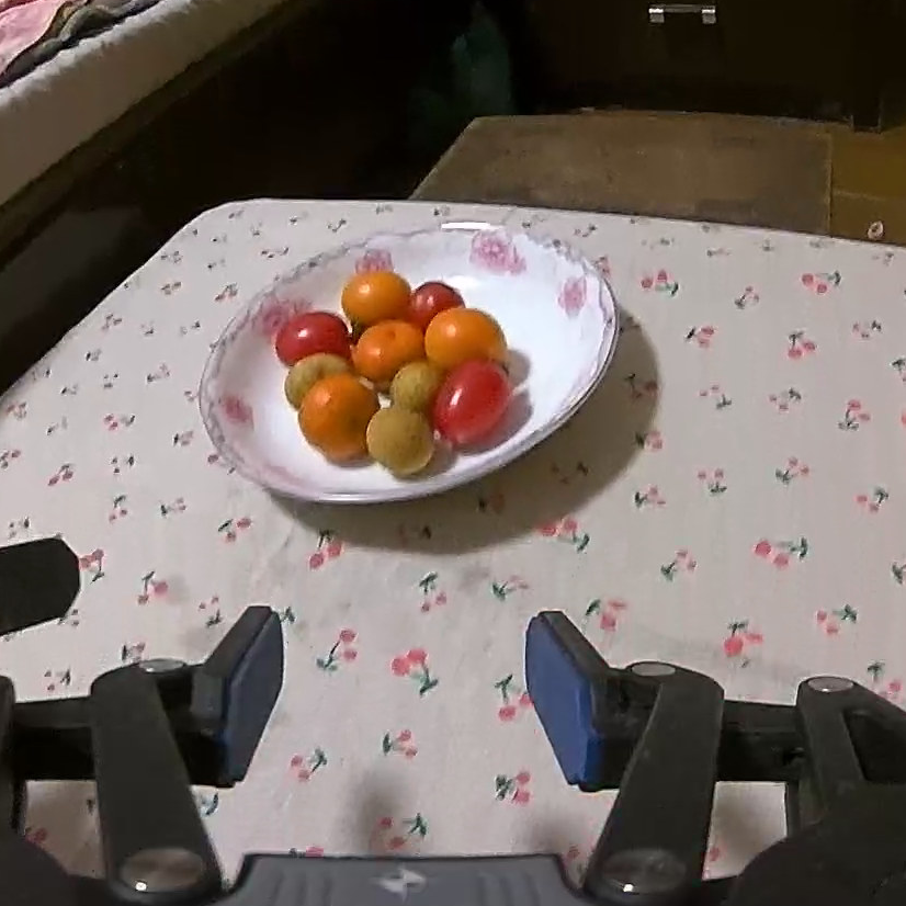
Query: Find the true width of the orange at (336, 411).
[A] 14 mm [B] 7 mm [C] 3 mm [D] 29 mm
Result: D
Query: The white flowered plate at (555, 307) to the orange at (336, 411), how far?
[A] 117 mm [B] 241 mm [C] 56 mm [D] 27 mm
Result: A
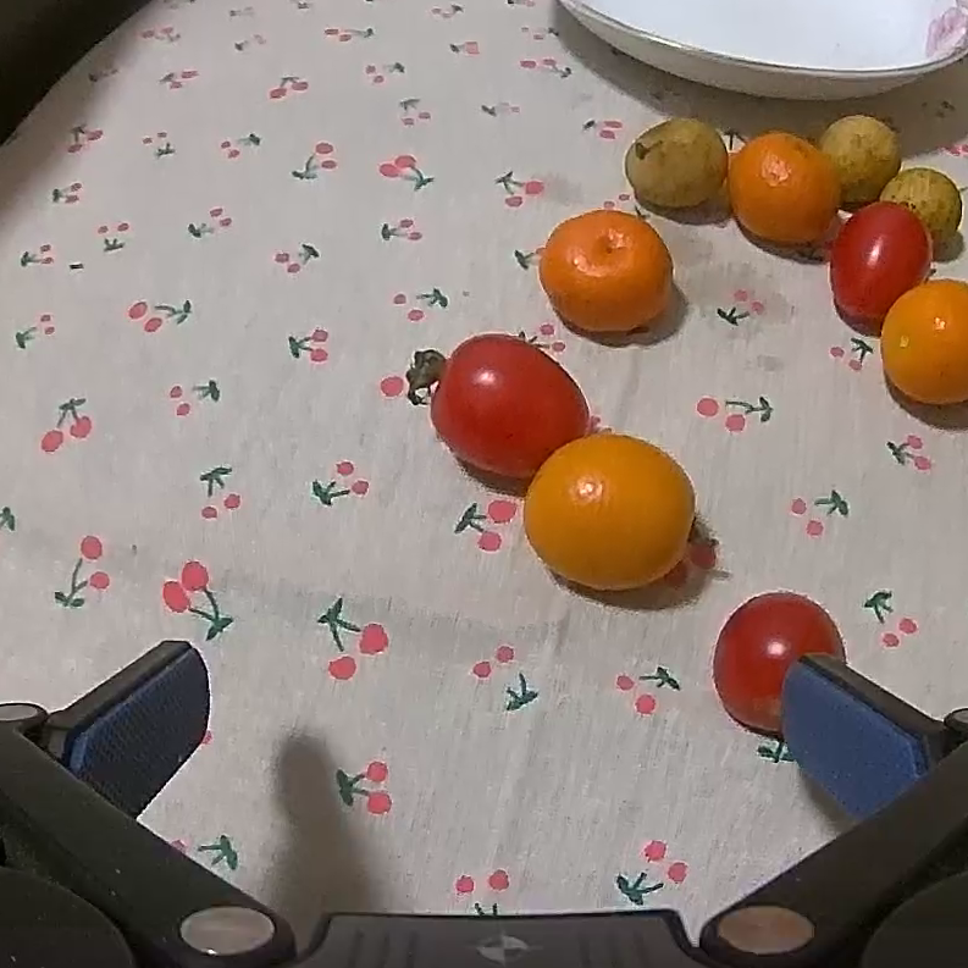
Query: Find the true width of the round orange citrus fruit at (609, 507).
[A] 35 mm [B] 72 mm
Result: A
Query: The cherry-print cloth at (121, 414) to the round orange citrus fruit at (609, 507), how far?
[A] 83 mm [B] 131 mm [C] 53 mm [D] 206 mm
Result: B
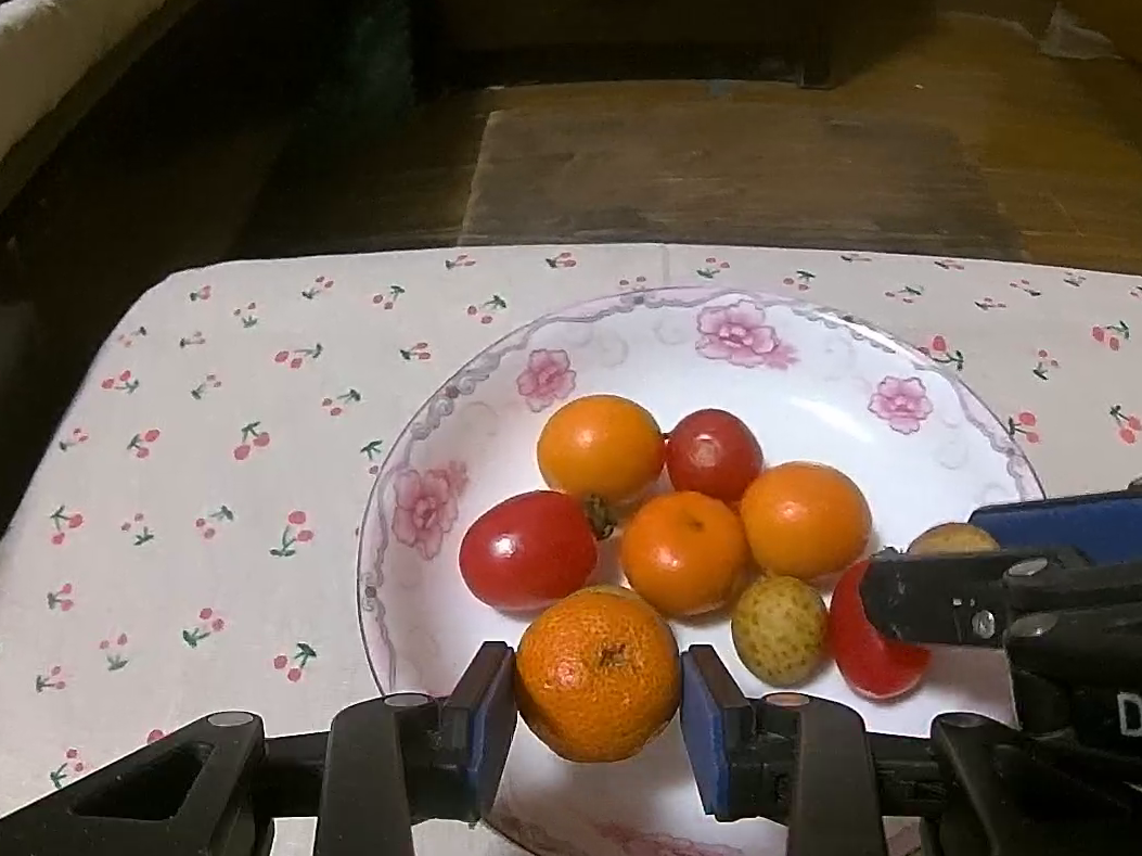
Query: Find the true width of the mandarin at (599, 660).
[A] 32 mm [B] 19 mm [C] 12 mm [D] 7 mm
Result: A
Query: The plate at (816, 381) to the mandarin at (599, 660), how far?
[A] 268 mm [B] 145 mm
Result: B
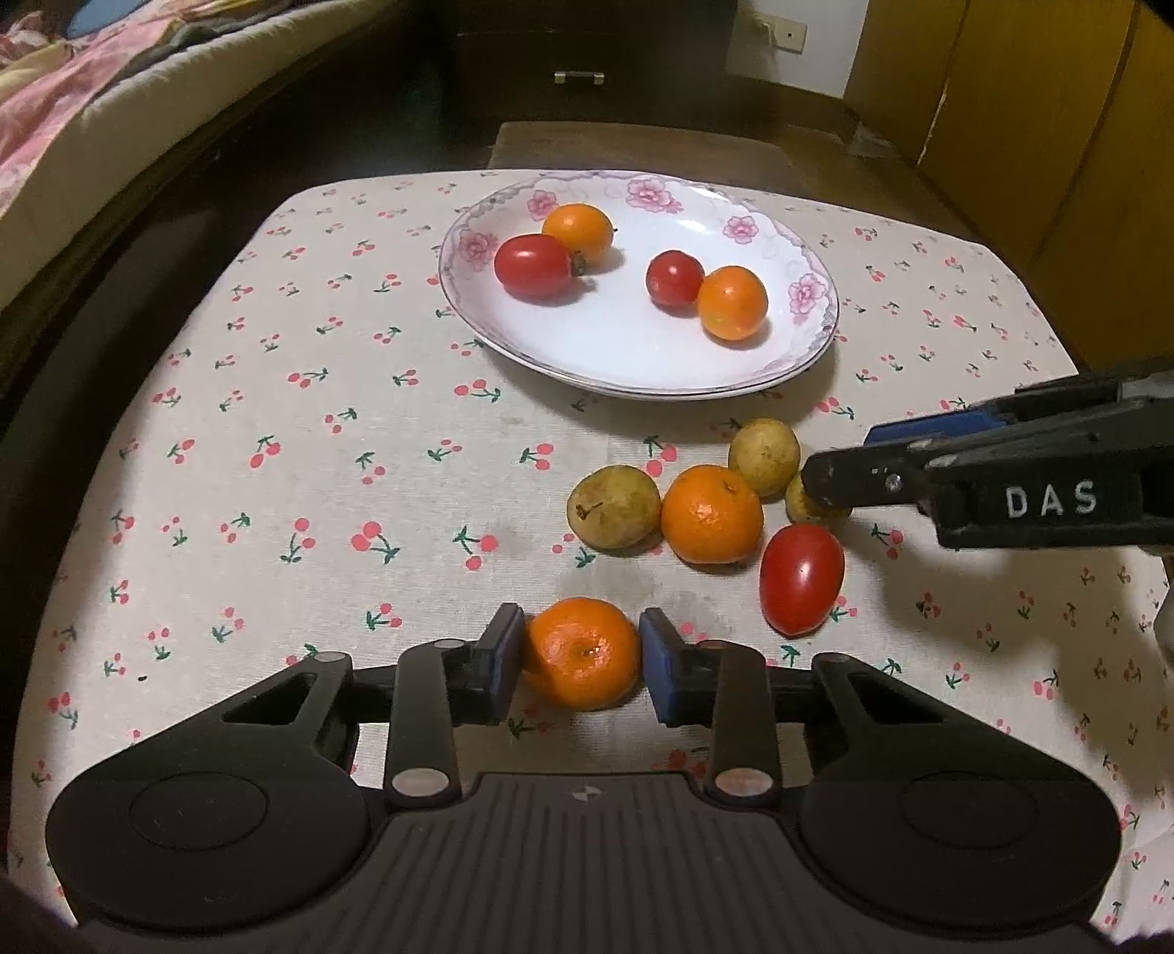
Query: The round tomato at (800, 577) to the cherry-print cloth at (328, 468), how far?
[A] 177 mm [B] 340 mm
Result: A
